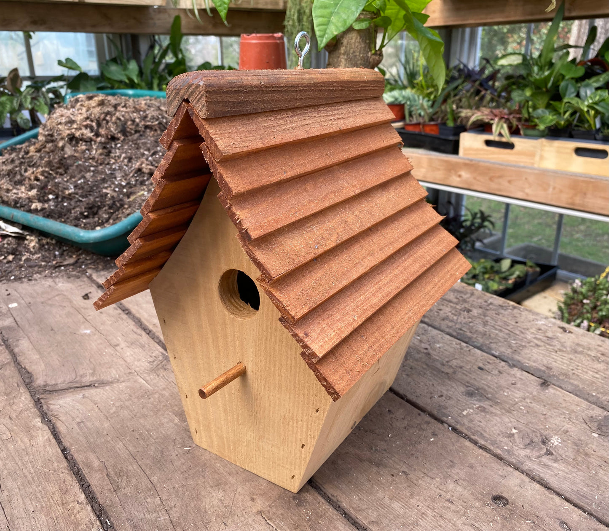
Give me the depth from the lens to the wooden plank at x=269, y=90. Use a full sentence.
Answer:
From the viewpoint of this photo, the wooden plank at x=269, y=90 is 47.8 cm away.
